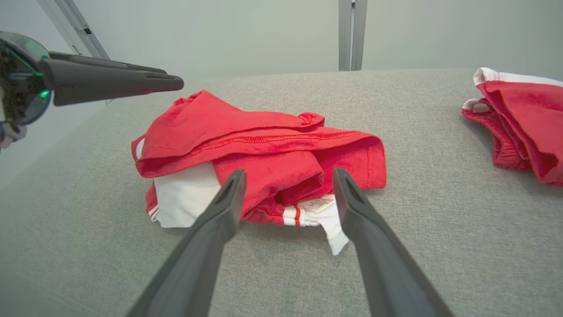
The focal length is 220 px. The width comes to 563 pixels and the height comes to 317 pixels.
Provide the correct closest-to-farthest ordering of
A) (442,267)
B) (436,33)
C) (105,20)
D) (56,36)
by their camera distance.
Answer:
(442,267)
(436,33)
(56,36)
(105,20)

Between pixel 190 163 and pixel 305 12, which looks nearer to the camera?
pixel 190 163

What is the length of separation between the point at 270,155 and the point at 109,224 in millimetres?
227

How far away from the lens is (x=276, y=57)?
75.6cm

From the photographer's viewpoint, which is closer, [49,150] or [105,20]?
[49,150]

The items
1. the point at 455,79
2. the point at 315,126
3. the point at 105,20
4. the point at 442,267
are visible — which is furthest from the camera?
the point at 105,20

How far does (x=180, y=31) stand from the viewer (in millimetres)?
776

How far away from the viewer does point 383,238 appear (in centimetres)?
7.1

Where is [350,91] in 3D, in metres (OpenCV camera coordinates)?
(0.117, -0.110, 0.364)

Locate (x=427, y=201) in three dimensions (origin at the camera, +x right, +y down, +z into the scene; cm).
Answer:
(14.1, 4.3, 20.6)

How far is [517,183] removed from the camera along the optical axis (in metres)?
0.201

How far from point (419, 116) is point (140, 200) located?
15.11 inches

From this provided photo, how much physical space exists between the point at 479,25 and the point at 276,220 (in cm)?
77.1

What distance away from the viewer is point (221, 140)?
20.3 cm

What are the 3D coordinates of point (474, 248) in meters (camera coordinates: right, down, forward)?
(0.162, 0.076, 0.174)

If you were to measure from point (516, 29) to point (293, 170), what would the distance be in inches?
31.07

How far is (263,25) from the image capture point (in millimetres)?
696

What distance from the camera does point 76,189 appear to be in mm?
314

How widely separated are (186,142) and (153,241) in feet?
0.401

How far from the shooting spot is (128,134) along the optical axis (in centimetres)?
38.9

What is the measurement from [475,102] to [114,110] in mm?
675

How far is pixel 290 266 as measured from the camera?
192mm

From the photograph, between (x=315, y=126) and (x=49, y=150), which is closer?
(x=315, y=126)
